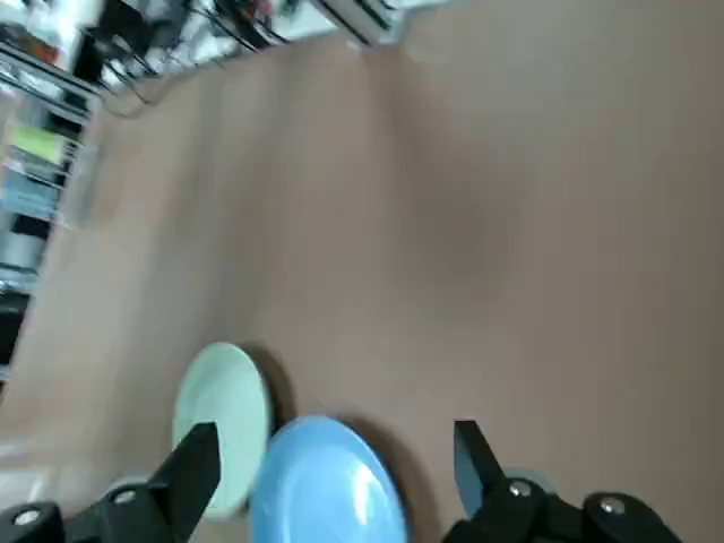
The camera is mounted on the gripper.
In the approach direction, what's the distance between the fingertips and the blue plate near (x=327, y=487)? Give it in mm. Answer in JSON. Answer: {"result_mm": 254}
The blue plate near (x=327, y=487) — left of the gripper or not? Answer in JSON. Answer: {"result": true}
